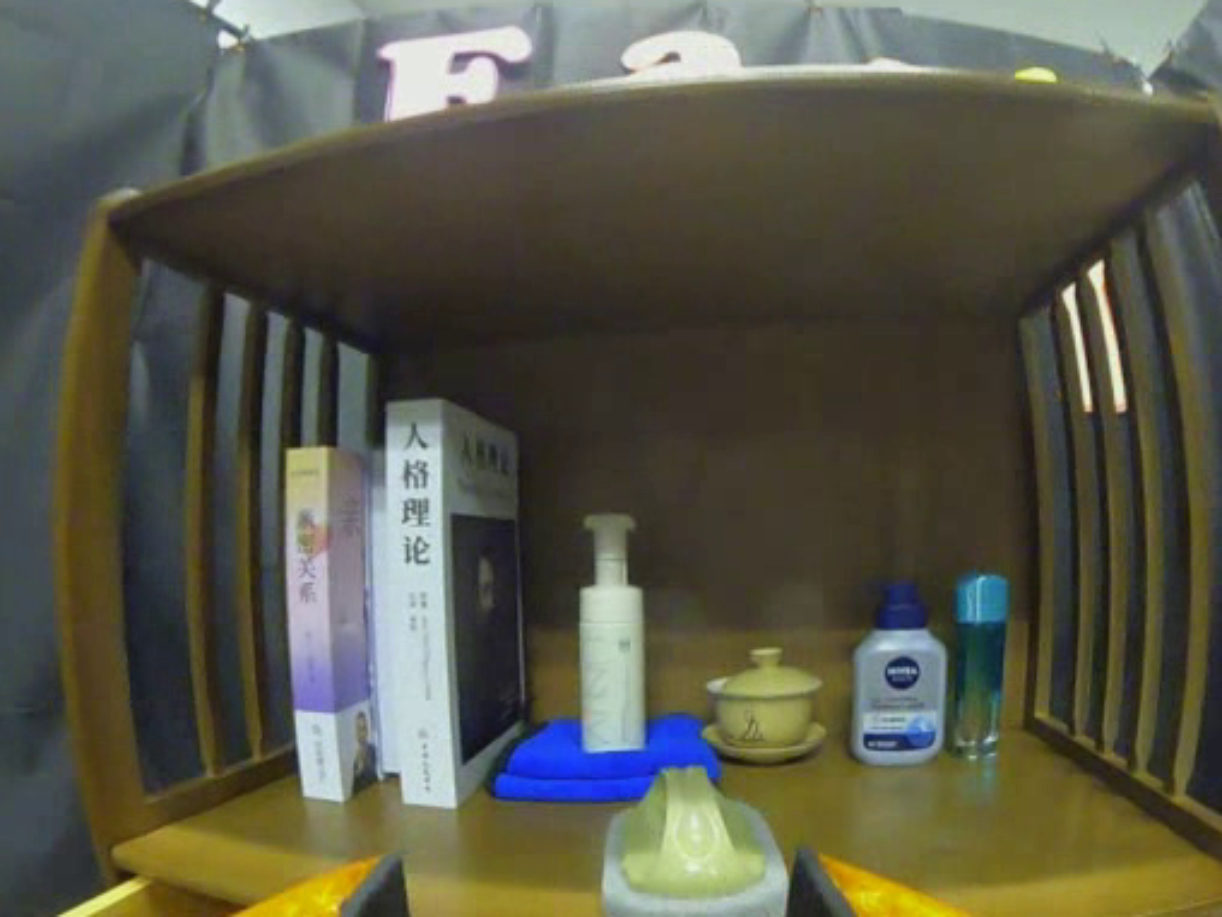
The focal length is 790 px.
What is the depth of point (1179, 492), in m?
0.312
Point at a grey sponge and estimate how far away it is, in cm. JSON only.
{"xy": [737, 915], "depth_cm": 26.2}
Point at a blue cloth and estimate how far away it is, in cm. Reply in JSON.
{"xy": [554, 771], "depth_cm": 44.7}
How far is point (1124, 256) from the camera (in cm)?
34.3
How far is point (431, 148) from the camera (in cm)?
30.8
